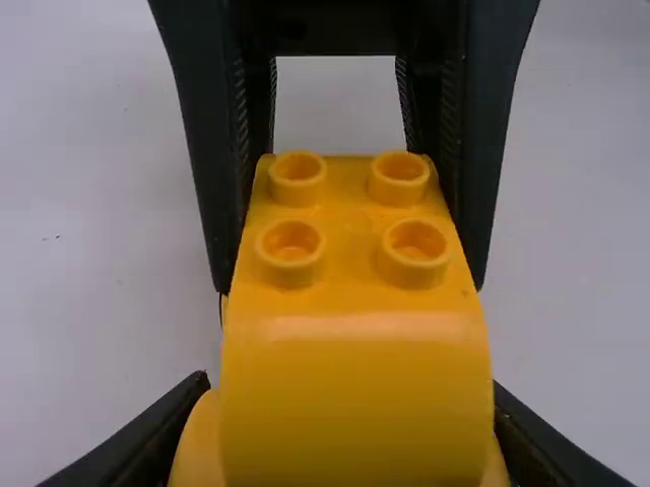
Checking: how far is the car at <349, 396> from my camera right now?
Answer:
The z-distance from the camera to the car at <349, 396> is 49 mm.
What's the z-distance of point <625, 286> from the camera?
Answer:
In this image, the depth of point <625, 286> is roughly 135 mm.
How much is the distance from point <493, 272> to point <235, 380>?
Answer:
Measured point to point, point <493, 272> and point <235, 380> are 111 mm apart.
In this photo, does point <175, 115> lie less than 150 mm from the point the shot was taken from?
Answer:
no
What's the camera depth reading for point <493, 272>?
Answer:
Along the camera's viewing axis, point <493, 272> is 136 mm out.
distance camera point <235, 380>
Answer:
The distance between the lens and point <235, 380> is 49 mm.
